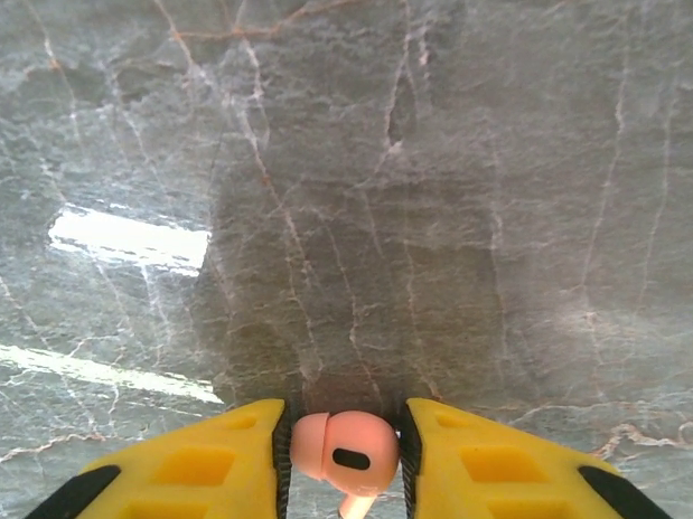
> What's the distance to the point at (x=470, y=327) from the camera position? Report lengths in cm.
roughly 8.2 centimetres
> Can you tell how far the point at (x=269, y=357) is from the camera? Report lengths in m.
roughly 0.085 metres
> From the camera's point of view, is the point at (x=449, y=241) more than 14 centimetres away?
no
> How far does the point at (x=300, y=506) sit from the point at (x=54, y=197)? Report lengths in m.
roughly 0.085 metres
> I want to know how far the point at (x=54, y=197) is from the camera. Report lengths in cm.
roughly 7.1 centimetres
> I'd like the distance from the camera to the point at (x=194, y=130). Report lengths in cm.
roughly 6.6 centimetres
